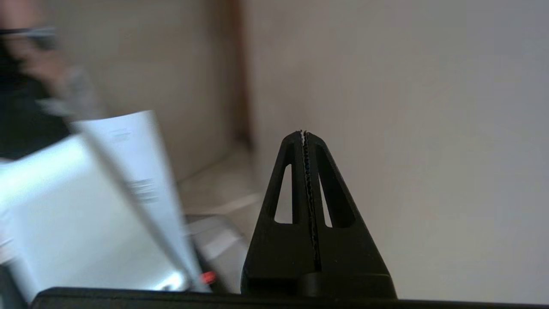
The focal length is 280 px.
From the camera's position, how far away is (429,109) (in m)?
0.402

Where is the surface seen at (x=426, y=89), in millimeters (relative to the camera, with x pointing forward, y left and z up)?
(387, -215, 90)

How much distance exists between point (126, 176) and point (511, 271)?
60.8cm

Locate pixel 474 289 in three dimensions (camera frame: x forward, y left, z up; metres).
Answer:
(0.557, -0.409, -0.279)

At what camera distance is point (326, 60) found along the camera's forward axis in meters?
0.477

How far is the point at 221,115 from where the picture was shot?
3.628 ft

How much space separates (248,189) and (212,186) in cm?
15.5

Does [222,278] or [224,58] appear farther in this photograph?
[224,58]

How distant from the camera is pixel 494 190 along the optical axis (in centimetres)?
40.5

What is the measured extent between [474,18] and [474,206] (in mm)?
295

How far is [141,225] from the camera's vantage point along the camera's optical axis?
0.907 ft

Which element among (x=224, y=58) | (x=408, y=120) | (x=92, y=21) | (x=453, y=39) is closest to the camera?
(x=453, y=39)

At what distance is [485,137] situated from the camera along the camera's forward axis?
0.372 metres

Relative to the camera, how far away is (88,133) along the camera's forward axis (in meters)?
0.233

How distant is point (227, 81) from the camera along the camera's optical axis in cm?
104.2

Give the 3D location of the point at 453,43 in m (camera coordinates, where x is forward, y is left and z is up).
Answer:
(0.332, -0.217, 0.132)

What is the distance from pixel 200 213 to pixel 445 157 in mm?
864

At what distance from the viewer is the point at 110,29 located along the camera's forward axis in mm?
705

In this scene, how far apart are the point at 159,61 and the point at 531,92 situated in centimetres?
84.8

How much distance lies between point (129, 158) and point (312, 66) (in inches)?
14.46

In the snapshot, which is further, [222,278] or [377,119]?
[222,278]

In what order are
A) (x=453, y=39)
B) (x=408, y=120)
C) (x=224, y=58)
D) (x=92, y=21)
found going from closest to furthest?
(x=453, y=39) → (x=408, y=120) → (x=92, y=21) → (x=224, y=58)

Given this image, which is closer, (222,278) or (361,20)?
(361,20)
